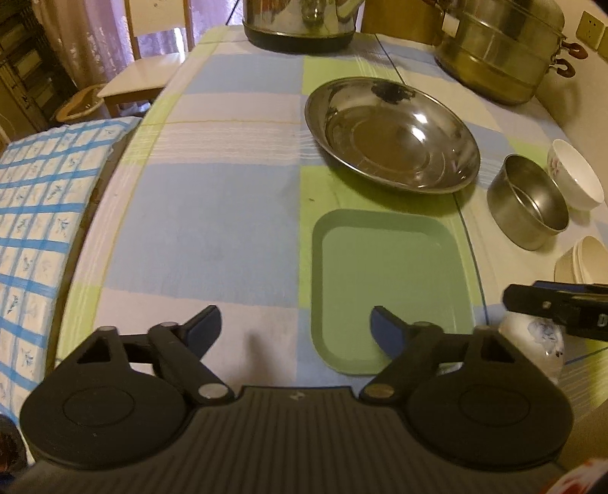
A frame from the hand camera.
which farther the chair at (148, 76) or the green square plate at (391, 285):
The chair
which farther the wide steel dish at (391, 133) or the steel kettle at (300, 19):
The steel kettle
which farther point (400, 315) or the stacked steamer pot at (501, 49):
The stacked steamer pot at (501, 49)
which farther point (160, 51) or the steel bowl at (528, 201):
Point (160, 51)
